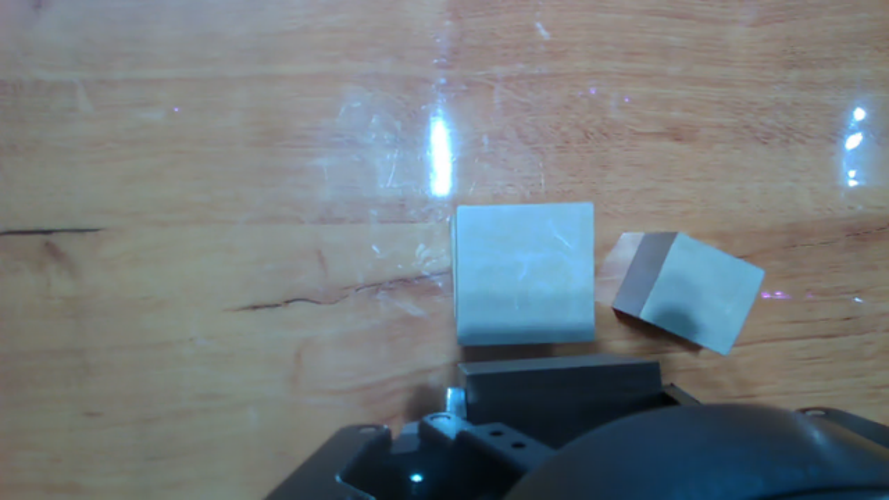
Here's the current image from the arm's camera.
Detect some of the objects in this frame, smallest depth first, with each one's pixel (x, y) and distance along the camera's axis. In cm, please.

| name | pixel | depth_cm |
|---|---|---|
| white cube | [524, 274] | 26.1 |
| white cube | [675, 282] | 38.0 |

